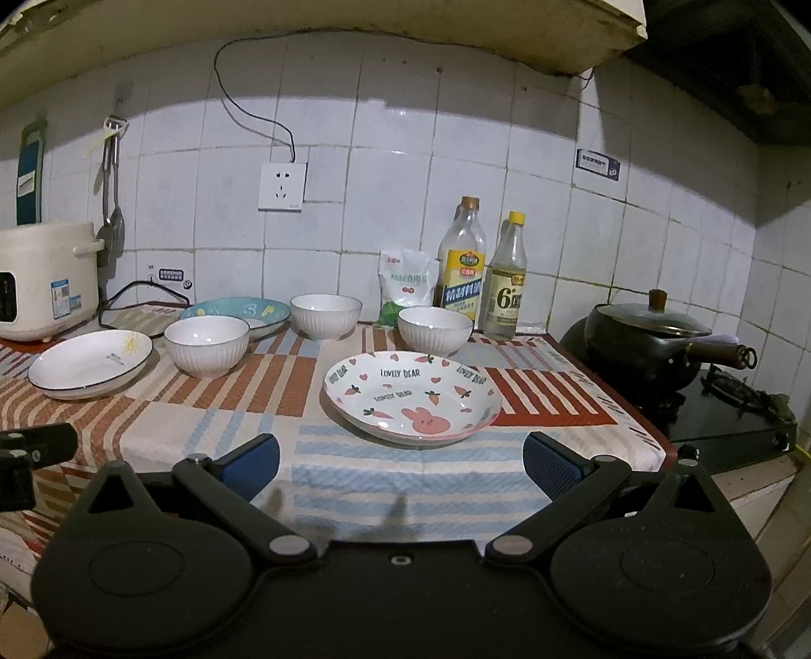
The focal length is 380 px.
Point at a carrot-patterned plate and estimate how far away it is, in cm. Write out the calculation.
Pixel: (412, 399)
Edge pixels: (324, 380), (496, 416)
Span in pixels = sqrt((496 - 324)^2 + (416 - 380)^2) = 176 px
Real span: about 19.1 cm
Distance = focal length * real span / span in pixels = 380 * 19.1 / 176 = 41.2 cm
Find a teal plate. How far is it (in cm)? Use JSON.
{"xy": [263, 314], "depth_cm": 67.2}
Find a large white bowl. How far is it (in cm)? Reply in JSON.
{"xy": [207, 346], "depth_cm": 39.5}
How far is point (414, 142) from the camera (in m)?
0.627
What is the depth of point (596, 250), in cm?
73.3
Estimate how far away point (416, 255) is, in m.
0.703
